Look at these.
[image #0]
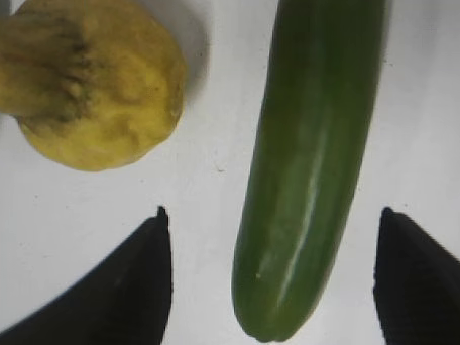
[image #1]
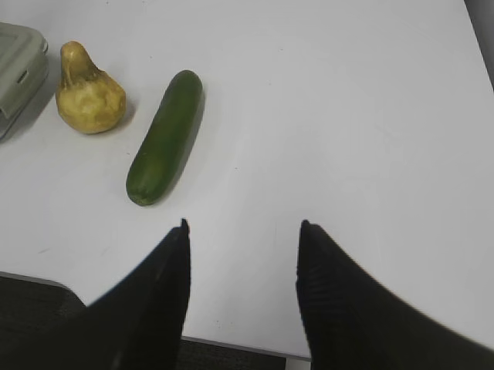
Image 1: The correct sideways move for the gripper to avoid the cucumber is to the right.
